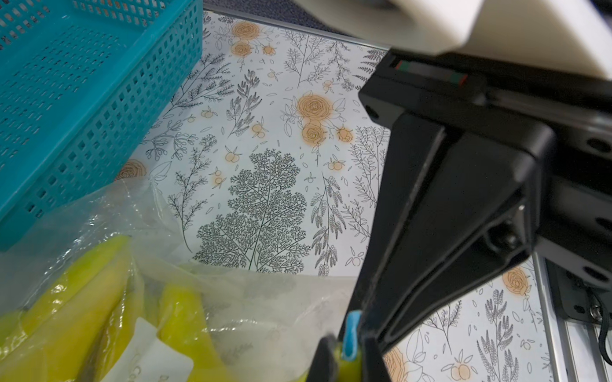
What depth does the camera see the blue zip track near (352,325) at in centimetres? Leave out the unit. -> 9
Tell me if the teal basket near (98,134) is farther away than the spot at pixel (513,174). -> Yes.
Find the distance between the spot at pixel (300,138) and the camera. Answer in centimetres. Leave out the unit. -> 36
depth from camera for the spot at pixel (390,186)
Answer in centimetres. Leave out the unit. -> 10
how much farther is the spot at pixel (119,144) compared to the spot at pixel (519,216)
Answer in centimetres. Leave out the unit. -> 23
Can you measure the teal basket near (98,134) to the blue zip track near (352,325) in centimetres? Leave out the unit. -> 27
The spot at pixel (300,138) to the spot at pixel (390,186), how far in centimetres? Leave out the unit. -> 27
